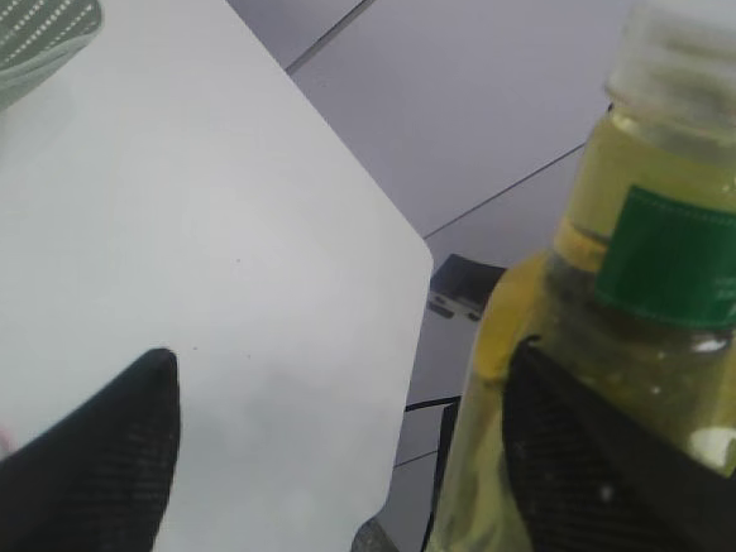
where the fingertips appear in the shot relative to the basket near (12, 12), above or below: below
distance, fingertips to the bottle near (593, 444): 4.9cm
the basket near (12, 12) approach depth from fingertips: 30.0cm
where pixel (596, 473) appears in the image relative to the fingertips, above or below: below
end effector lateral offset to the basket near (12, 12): left by 19.8cm
